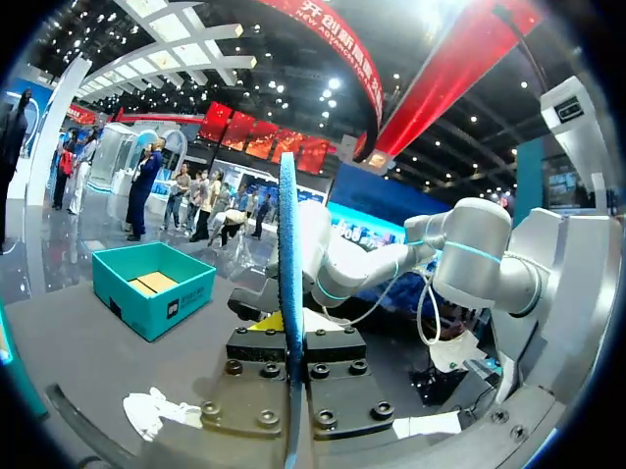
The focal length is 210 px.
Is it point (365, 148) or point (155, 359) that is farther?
point (365, 148)

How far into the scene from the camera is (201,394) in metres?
0.299

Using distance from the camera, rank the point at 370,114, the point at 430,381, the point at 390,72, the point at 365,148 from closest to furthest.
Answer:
the point at 430,381
the point at 390,72
the point at 370,114
the point at 365,148

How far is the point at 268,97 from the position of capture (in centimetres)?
500.6

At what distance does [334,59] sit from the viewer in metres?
3.056

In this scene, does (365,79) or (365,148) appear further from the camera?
(365,148)

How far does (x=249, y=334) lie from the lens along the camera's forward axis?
82 mm

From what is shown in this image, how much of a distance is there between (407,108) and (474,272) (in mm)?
4606

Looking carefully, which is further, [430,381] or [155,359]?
[430,381]

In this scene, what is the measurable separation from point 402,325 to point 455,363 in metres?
1.744

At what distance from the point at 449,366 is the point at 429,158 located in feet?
19.315

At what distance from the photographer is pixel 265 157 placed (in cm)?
574.5

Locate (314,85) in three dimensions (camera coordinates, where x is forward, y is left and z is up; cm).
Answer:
(410.5, -6.7, 359.9)

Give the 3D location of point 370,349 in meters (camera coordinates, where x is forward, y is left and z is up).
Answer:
(2.009, -0.651, -1.287)

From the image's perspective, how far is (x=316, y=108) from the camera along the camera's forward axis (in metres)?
5.057

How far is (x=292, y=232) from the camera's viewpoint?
0.084 metres

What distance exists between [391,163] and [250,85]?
471.6cm

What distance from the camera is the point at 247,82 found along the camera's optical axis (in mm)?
4328

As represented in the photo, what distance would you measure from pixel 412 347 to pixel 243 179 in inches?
216.70

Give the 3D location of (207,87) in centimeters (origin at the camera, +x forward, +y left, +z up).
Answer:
(441.0, 307.2, 434.8)

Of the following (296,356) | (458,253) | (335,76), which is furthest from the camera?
(335,76)

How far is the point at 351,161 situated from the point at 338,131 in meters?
1.057

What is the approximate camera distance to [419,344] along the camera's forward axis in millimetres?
2330
